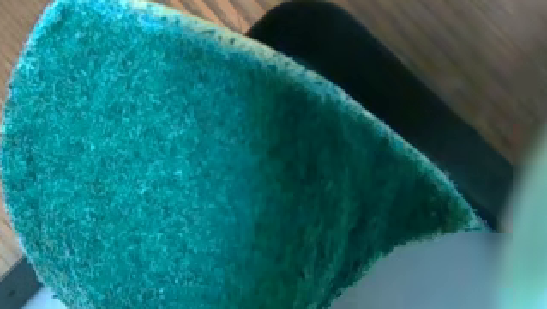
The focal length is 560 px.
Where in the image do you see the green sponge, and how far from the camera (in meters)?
(201, 213), 0.074 meters

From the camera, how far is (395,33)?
11.09 inches

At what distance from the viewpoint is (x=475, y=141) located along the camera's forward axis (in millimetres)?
238

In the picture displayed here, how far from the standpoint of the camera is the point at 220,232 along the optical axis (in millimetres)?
74

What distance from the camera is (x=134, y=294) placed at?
2.84 inches

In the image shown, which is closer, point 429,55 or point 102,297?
point 102,297

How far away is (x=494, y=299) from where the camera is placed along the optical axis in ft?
0.851

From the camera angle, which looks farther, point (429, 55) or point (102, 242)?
point (429, 55)

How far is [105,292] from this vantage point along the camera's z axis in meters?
0.072

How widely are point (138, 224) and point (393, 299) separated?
0.199 m

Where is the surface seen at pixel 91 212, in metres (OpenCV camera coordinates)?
(-0.025, 0.008, 0.073)

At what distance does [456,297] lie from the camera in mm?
256

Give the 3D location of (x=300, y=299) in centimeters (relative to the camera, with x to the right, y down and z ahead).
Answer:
(0.4, 2.0, 7.6)

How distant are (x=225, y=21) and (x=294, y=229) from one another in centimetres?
20.5

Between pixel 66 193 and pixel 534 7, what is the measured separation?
281mm

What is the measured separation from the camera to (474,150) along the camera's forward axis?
242 mm

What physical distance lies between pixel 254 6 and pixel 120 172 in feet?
0.691
